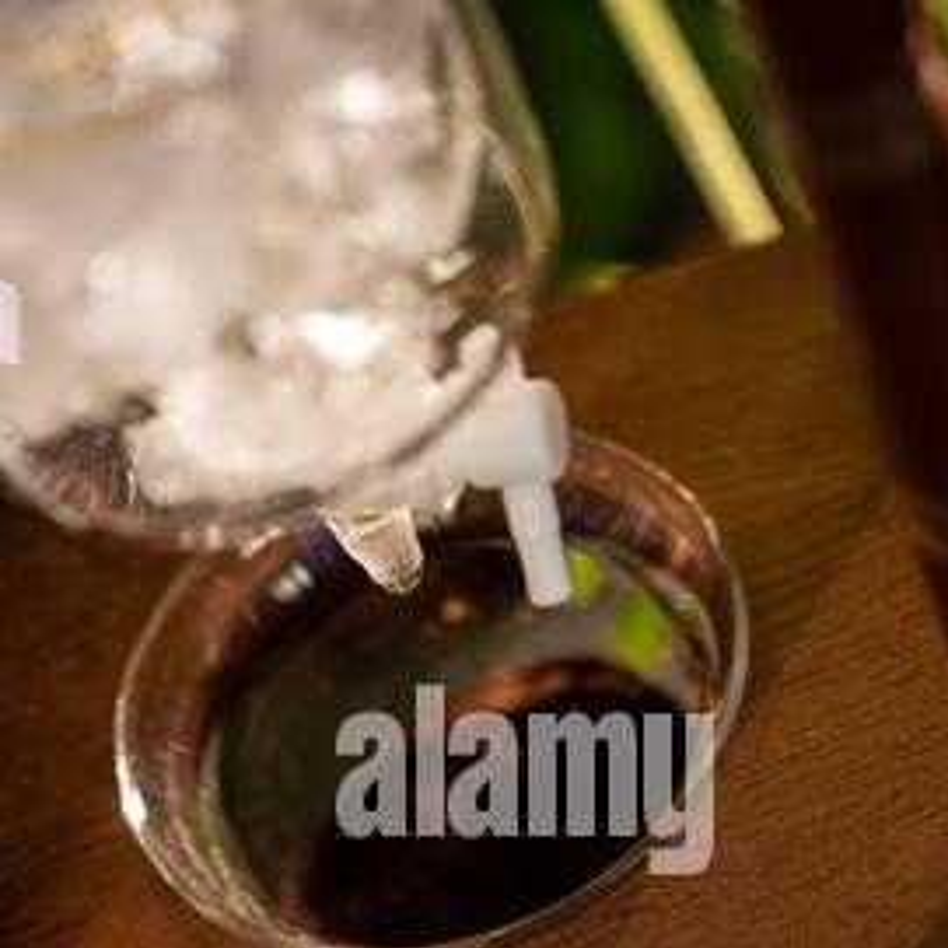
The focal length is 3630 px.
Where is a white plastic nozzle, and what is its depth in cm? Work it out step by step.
Pixel: (484, 463)
Opposite edges: (393, 589), (550, 383)
Size in pixels = √((550 - 393)² + (589 - 383)²) = 259 px
Physical size ≈ 3.7 cm
Depth = focal length · physical size / size in pixels = 3630 · 3.7 / 259 = 51.9 cm
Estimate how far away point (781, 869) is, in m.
0.515
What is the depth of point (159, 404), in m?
0.485
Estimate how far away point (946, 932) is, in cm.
50.1
